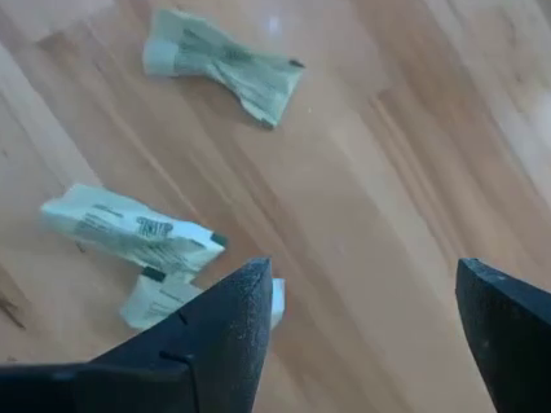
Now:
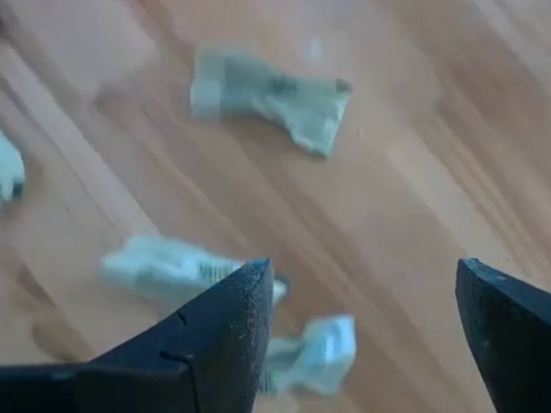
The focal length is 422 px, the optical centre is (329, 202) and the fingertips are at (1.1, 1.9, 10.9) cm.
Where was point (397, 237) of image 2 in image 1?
[332, 210]
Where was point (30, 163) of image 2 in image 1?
out of view
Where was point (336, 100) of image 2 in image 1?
[288, 75]
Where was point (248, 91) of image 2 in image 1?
[204, 56]
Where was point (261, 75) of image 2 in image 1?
[218, 42]
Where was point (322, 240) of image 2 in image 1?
[262, 206]
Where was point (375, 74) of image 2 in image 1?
[328, 55]
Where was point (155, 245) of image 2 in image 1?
[97, 196]
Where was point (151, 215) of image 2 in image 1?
[95, 167]
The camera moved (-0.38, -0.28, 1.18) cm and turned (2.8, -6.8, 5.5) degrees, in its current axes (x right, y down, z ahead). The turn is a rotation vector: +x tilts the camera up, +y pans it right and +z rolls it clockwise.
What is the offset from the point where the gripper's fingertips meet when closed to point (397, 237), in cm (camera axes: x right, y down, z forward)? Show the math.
Match in image 1: (332, 210)
Lens distortion: small
Corrected for the turn = (332, 210) rotated by (-2.8, 6.8, -5.5) degrees = (384, 228)
Parallax in x = 384 - 397 = -13 px
Pixels from centre = 384 - 329 = 55 px
Depth = (focal length * move right - pixels from centre * move ahead) / parallax = (422 * (-0.38) - 55 * 1.18) / (-13) = (-160.36 - 64.9) / (-13) = -225.26 / (-13) = 17.3 cm
Right of the camera = (x - centre x) * depth / focal length = (397 - 329) * 17.3 / 422 = 2.8 cm
Down from the camera = (y - centre y) * depth / focal length = (237 - 202) * 17.3 / 422 = 1.4 cm
Offset = (right, down, depth) - fingertips = (2.8, 1.4, 17.3) - (1.1, 1.9, 10.9) = (1.7, -0.5, 6.4) cm
Would closing now pinch that exact spot? no
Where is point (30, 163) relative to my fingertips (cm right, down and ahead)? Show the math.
Match in image 1: out of view, so can't triangulate
Depth ~ 15.8 cm
Right of the camera = (x - centre x) * depth / focal length = (30 - 329) * 15.8 / 422 = -11.2 cm
Down from the camera = (y - centre y) * depth / focal length = (163 - 202) * 15.8 / 422 = -1.5 cm
Offset = (right, down, depth) - fingertips = (-11.2, -1.5, 15.8) - (1.1, 1.9, 10.9) = (-12.3, -3.4, 4.9) cm
Would closing now pinch that exact spot? no
